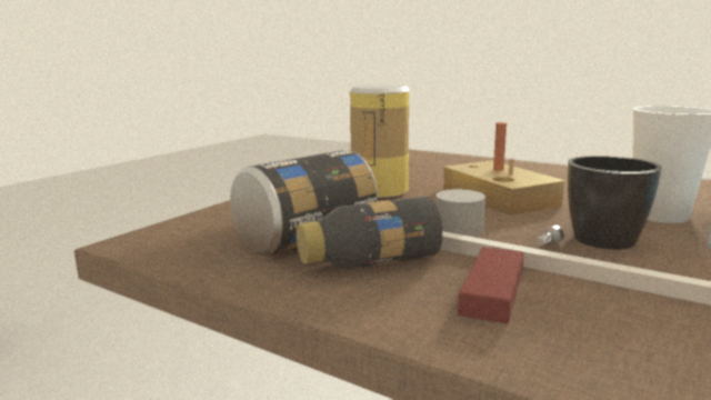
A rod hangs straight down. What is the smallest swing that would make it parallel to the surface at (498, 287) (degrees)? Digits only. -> 90
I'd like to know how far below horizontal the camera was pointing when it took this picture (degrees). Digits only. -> 16
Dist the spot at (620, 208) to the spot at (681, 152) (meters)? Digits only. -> 0.114
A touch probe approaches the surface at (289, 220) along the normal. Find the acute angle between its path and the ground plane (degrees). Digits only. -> 1
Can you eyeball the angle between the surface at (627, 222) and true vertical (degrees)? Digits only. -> 12
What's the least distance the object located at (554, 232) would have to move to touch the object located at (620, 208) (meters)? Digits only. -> 0.013
